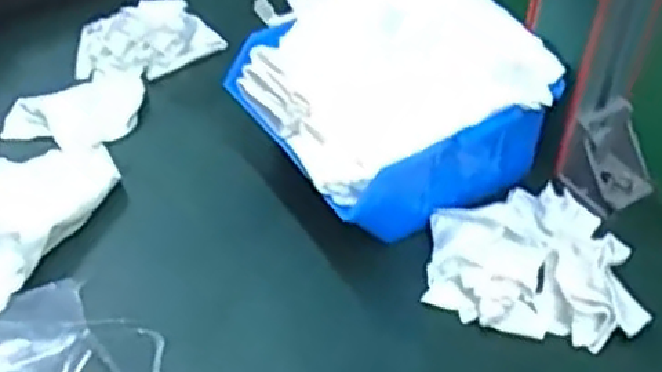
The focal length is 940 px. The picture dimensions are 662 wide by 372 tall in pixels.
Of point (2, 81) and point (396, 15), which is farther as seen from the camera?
point (2, 81)

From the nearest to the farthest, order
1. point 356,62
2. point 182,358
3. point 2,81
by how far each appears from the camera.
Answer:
point 182,358 < point 356,62 < point 2,81

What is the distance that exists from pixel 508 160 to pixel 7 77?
0.30 metres

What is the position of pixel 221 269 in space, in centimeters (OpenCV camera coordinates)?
(-5.4, 4.1, 47.1)

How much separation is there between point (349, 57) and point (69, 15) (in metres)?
0.21

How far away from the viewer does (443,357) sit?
433 mm

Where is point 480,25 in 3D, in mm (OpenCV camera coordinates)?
(77, -82, 482)

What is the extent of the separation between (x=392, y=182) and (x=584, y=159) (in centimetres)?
12.1

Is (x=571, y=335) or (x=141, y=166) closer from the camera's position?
(x=571, y=335)

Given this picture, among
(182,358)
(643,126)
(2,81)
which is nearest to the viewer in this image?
(182,358)

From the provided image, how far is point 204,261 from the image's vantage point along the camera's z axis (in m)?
0.47

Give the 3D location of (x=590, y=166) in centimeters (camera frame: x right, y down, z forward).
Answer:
(13.7, -1.1, 49.5)

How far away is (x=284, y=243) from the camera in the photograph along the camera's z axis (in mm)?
483

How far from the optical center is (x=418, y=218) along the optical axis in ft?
1.54

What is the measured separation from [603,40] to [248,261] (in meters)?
0.20

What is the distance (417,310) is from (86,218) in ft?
0.57

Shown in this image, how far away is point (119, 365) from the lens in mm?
427

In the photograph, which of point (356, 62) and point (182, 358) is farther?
point (356, 62)

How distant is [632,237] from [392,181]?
13.4cm

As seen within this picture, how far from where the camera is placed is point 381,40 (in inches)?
19.04

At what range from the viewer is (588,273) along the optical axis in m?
0.44

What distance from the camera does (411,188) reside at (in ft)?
1.47

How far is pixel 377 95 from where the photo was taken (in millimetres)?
465
